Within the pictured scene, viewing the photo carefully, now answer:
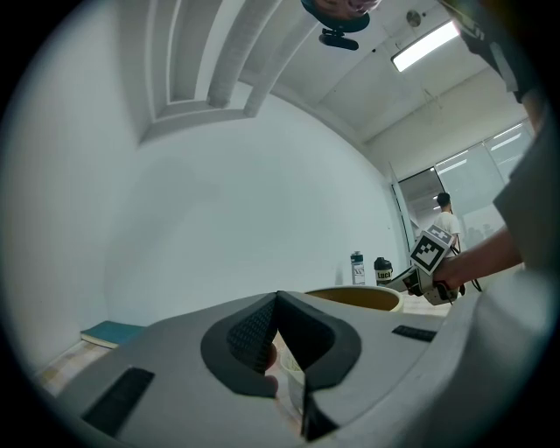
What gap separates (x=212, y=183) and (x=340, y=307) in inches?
22.78

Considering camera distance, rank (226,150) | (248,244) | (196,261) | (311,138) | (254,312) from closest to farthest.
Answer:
(254,312) < (196,261) < (248,244) < (226,150) < (311,138)

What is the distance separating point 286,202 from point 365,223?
2.796 ft

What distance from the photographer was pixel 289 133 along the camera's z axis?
0.853 meters

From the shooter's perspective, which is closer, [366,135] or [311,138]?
[311,138]

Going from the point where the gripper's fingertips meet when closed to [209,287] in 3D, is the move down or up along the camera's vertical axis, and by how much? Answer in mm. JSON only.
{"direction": "down", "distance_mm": 168}

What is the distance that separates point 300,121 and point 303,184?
0.720 metres

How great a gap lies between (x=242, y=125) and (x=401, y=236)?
2.642 m

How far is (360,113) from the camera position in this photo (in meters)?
1.815

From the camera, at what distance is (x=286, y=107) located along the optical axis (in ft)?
3.166

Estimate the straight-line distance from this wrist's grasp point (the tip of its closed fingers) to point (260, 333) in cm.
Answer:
4.7

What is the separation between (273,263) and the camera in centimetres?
54.6

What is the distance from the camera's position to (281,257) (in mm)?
573

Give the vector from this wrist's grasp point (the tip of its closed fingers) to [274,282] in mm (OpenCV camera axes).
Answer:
(-35, 191, 416)

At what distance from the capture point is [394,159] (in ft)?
6.503

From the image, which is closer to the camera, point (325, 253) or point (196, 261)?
point (196, 261)

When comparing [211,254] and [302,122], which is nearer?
[211,254]

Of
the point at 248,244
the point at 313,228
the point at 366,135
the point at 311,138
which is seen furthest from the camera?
the point at 366,135

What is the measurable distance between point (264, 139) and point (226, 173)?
0.365 meters

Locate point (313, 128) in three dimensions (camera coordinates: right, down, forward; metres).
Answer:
(0.315, -0.920, 1.079)

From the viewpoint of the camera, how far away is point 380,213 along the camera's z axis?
138.2 centimetres

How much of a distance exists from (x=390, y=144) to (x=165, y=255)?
355.8 centimetres

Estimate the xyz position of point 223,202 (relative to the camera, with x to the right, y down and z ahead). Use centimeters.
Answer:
(-23.1, -8.7, 50.4)

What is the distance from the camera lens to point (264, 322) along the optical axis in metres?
0.081

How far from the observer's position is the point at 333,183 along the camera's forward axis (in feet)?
3.141

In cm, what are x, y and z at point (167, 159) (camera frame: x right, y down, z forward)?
(-47.1, -26.9, 41.6)

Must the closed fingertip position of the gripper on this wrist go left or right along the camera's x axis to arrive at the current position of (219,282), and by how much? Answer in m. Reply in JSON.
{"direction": "left", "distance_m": 0.227}
